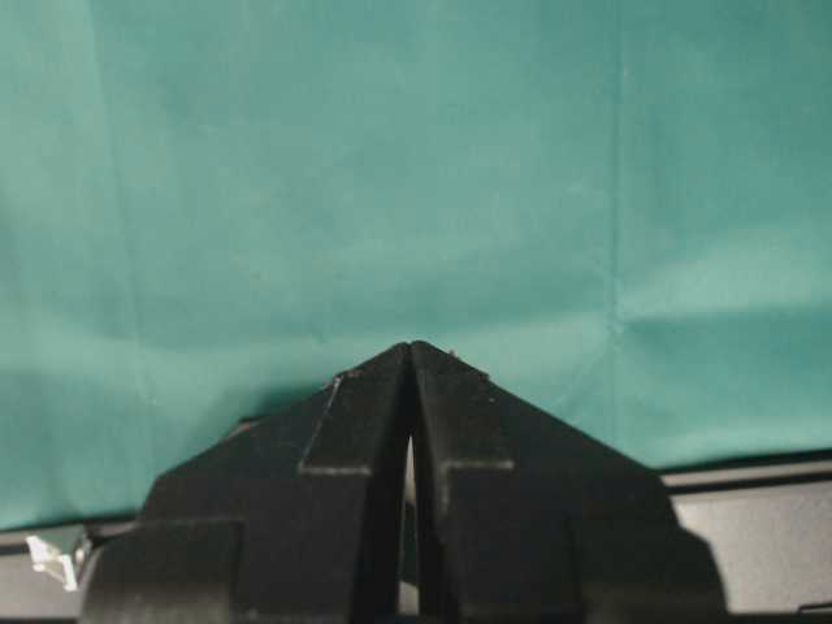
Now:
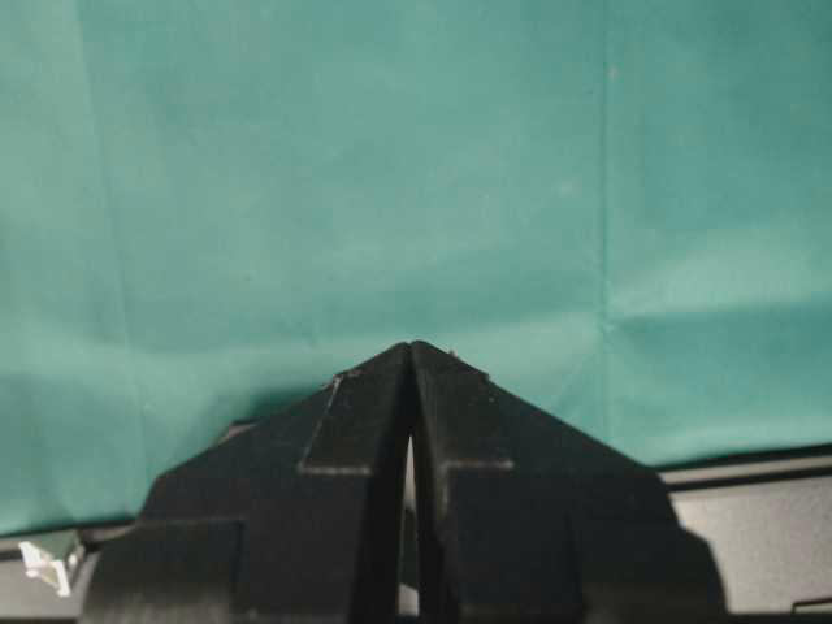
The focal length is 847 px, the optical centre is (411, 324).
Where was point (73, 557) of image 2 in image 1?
[80, 551]
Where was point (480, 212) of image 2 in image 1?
[490, 212]
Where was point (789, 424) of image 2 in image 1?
[798, 427]
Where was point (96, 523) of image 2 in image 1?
[104, 517]
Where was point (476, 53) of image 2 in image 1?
[487, 53]
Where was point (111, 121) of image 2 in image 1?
[121, 118]
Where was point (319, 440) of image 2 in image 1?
on the gripper
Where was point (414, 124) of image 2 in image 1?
[424, 123]
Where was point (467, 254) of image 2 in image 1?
[476, 253]
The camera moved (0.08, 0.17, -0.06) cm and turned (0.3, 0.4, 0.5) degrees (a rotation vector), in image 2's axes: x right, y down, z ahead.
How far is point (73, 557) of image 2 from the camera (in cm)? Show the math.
In image 1: (80, 551)
Lens distortion: small
With the camera's turn undone = (80, 551) rotated by (-0.3, -0.4, -0.5) degrees = (75, 559)
Disparity in x = 75 - 73 = 2 px, too small to triangulate
Estimated depth ≈ 35.0 cm
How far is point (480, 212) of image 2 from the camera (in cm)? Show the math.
In image 1: (490, 212)
Lens distortion: small
With the camera's turn undone = (490, 212) rotated by (-0.3, -0.4, -0.5) degrees = (483, 216)
Disparity in y = 216 - 212 = 4 px, too small to triangulate
Estimated depth ≈ 32.2 cm
